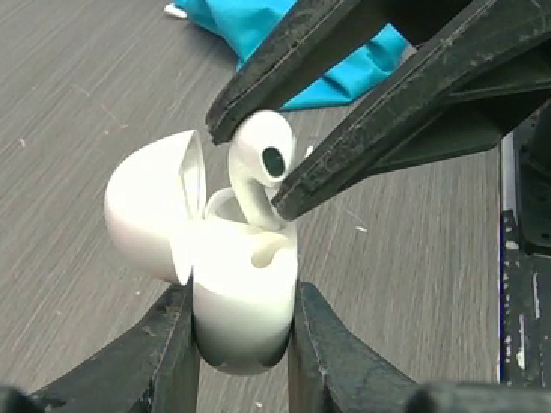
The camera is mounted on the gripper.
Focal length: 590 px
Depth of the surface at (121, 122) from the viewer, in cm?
The camera is 52 cm from the surface at (121, 122).

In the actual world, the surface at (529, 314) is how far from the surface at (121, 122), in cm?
My estimate is 36 cm.

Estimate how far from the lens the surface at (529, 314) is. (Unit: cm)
Close to 37 cm.

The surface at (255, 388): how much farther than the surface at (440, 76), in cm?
Around 22 cm, I think.

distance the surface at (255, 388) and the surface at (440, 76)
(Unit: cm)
~26 cm

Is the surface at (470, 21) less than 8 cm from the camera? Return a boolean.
False

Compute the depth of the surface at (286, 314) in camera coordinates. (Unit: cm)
I'd estimate 11 cm.

